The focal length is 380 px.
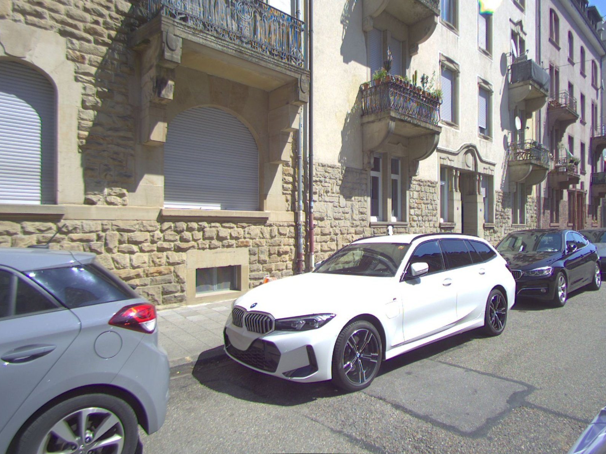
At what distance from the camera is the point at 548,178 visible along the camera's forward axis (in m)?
20.8

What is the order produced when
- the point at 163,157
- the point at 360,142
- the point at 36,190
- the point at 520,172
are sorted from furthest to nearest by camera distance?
the point at 520,172 > the point at 360,142 > the point at 163,157 > the point at 36,190

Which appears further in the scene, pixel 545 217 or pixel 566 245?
pixel 545 217

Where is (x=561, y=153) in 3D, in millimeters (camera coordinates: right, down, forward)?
(15800, -4359, 22600)

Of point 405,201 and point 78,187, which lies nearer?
point 78,187

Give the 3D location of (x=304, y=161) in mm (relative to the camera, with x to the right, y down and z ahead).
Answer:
(34, -1508, 9009)

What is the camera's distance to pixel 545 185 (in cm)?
2053

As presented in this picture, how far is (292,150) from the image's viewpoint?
28.7ft

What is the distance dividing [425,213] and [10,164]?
10.9m

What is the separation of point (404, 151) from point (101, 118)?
8534 mm

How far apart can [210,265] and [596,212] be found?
3257 centimetres

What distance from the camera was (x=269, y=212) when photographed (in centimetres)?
821

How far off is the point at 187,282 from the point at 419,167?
8.12m

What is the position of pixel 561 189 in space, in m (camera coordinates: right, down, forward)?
(15.85, -2.21, 22.63)

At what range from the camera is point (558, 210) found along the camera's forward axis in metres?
22.7

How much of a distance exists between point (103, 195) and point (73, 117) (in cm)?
122

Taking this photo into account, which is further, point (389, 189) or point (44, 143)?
point (389, 189)

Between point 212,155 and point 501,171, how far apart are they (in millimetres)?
14055

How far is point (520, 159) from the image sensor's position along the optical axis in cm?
1698

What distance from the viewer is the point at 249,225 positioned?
8014 millimetres

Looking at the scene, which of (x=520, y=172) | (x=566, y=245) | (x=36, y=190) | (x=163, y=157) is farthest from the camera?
(x=520, y=172)

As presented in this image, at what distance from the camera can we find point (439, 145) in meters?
13.1

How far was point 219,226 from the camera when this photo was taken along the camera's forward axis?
753 cm
